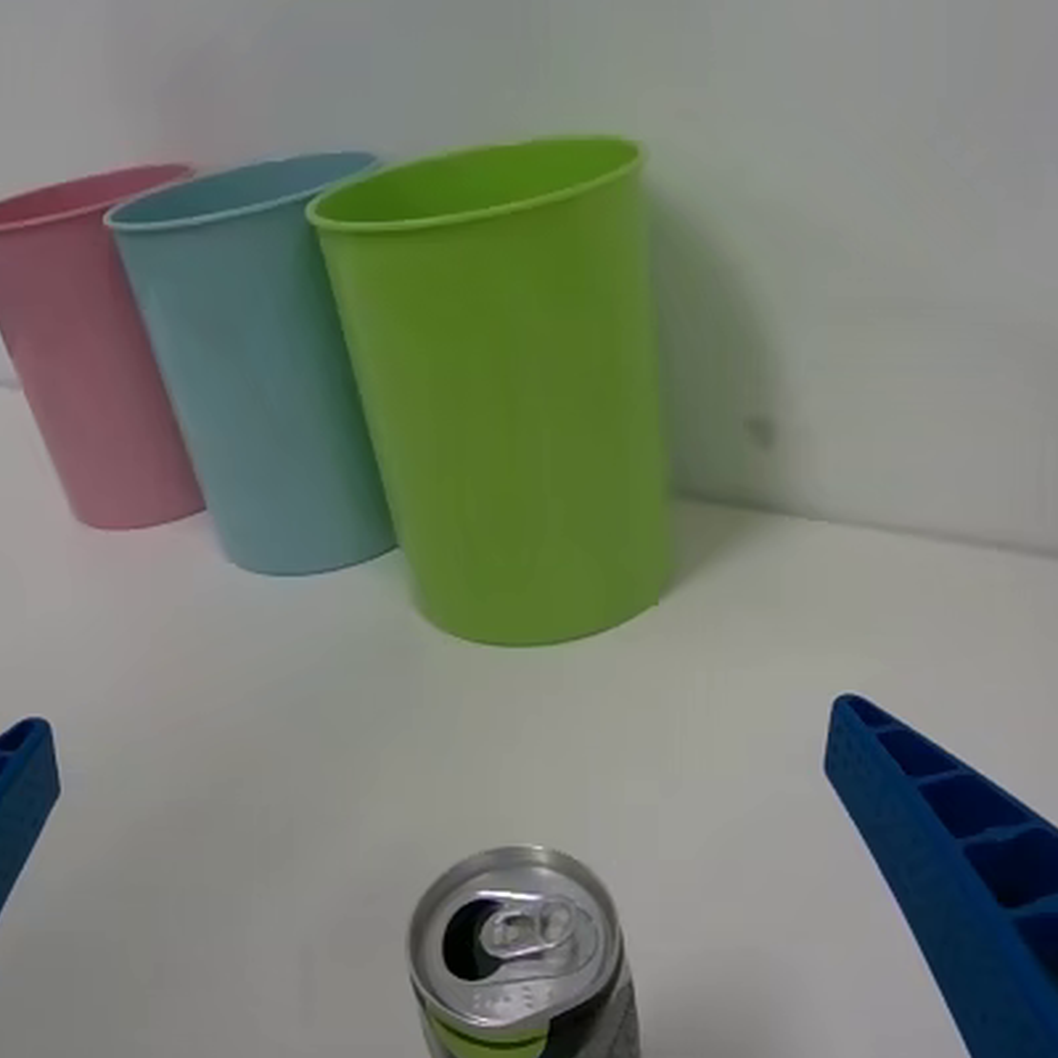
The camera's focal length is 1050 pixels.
**Let's figure out how wide the lime green bin at (x=506, y=363) is. Answer in cm. Return JSON.**
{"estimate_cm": 14}

**How long is the lime green bin at (x=506, y=363) from one end to the other (cm)? Return JSON.**
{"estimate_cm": 26}

**Which one is more distant from the lens: the lime green bin at (x=506, y=363) or the can? Return JSON.**
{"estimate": "lime green bin"}

**Between the pink bin at (x=51, y=273) and the light blue bin at (x=236, y=310), what's closest to the camera? Return JSON.**
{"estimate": "light blue bin"}

